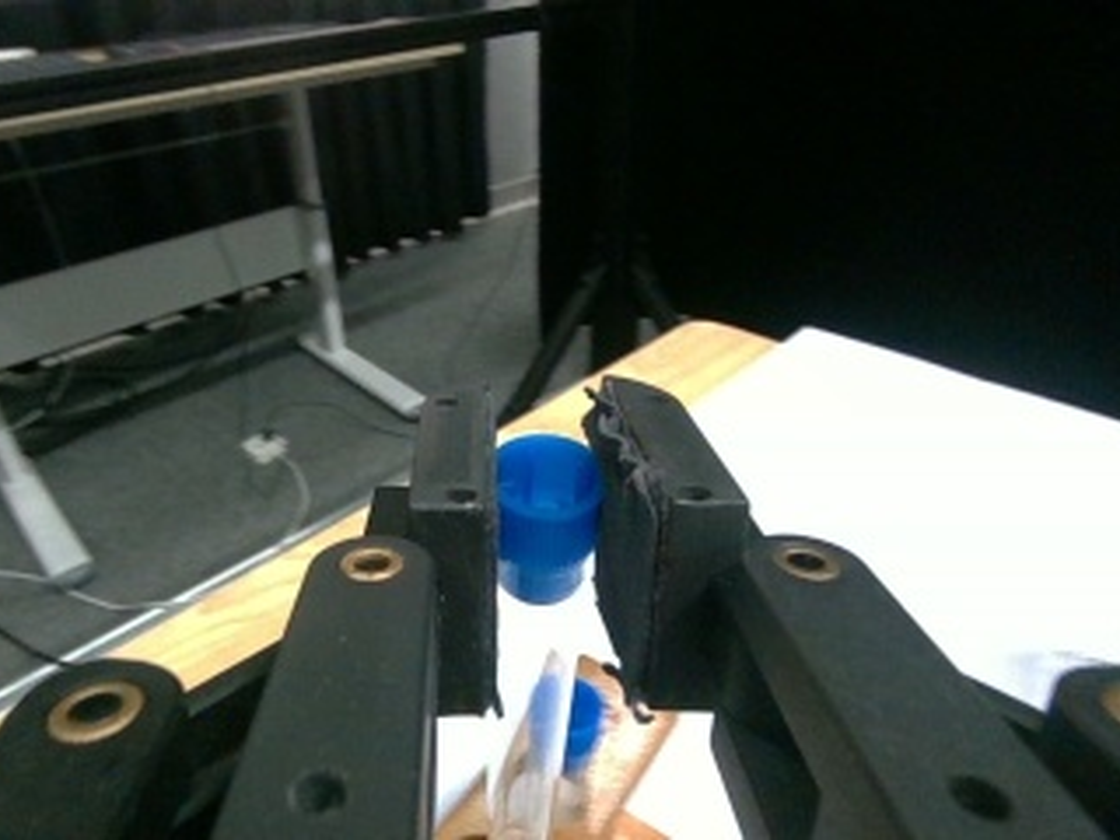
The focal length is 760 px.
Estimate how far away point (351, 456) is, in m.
1.555
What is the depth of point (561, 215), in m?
1.468
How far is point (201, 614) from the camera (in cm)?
40.2
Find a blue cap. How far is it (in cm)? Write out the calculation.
Position in the image: (547, 463)
Edges: (549, 435), (549, 600)
Size in pixels = 600 − 435 = 165 px
Actual size ≈ 2.0 cm
Depth = focal length × actual size ÷ size in pixels = 760 × 2.0 ÷ 165 = 9.2 cm
